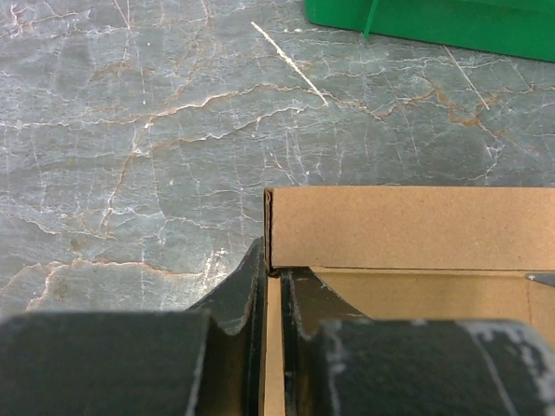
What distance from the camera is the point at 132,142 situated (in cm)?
20.5

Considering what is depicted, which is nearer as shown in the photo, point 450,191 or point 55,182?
point 450,191

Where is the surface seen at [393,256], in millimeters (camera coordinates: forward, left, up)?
(106, -33, -14)

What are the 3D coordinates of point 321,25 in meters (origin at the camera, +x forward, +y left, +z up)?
(0.213, -0.026, 0.108)

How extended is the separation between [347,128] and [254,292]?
0.131m

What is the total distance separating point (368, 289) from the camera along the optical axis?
7.13 inches

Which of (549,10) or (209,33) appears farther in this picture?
(209,33)

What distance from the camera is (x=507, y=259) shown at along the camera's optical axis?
105 millimetres

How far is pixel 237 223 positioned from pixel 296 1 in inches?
5.45

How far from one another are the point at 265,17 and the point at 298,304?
191mm

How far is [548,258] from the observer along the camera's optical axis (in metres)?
0.104

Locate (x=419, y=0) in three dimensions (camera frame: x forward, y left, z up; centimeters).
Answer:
(16.9, -6.7, 9.8)

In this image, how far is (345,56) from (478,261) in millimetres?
148

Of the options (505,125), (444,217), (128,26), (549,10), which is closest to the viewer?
(444,217)

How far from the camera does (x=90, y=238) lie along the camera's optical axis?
0.644ft

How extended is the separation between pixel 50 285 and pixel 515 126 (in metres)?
0.265

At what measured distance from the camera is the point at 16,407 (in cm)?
2.9

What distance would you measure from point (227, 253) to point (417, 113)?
0.129 m

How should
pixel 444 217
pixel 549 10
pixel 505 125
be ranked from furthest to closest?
pixel 505 125 > pixel 549 10 > pixel 444 217

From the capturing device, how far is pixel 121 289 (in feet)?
0.626

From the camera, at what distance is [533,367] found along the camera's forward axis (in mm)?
31

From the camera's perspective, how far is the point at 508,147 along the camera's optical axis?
0.196 m
